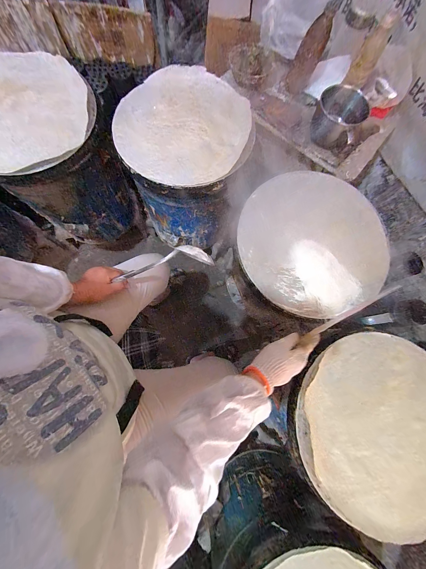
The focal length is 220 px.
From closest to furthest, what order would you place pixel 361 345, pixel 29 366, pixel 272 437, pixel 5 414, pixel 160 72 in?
pixel 5 414, pixel 29 366, pixel 361 345, pixel 160 72, pixel 272 437

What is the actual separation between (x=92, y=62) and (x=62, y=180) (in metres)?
0.830

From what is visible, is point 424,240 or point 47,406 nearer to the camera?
point 47,406

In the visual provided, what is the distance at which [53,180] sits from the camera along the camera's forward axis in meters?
0.605

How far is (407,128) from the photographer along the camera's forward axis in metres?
0.805

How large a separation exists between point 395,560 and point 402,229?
117.2 centimetres

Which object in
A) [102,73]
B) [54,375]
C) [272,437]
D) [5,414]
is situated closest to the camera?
[5,414]

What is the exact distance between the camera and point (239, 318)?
1166 mm

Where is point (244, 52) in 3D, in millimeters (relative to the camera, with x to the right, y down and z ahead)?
(106, -788, 756)

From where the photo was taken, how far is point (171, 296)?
46.24 inches

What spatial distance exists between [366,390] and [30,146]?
0.988 meters

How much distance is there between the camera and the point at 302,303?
509mm

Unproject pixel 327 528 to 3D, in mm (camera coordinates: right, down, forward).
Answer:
(252, 536, 488)

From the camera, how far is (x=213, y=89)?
651 millimetres

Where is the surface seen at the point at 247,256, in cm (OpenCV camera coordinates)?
(8.2, -6.7, 52.3)

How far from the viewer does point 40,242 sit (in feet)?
3.481

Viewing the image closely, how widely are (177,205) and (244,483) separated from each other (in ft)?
2.822

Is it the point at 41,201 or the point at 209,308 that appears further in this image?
the point at 209,308

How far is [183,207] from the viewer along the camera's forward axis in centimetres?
66.6

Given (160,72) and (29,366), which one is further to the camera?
(160,72)

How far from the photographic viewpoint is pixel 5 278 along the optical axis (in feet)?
1.273

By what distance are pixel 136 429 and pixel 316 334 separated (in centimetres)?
42.3

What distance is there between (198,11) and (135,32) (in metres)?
1.066
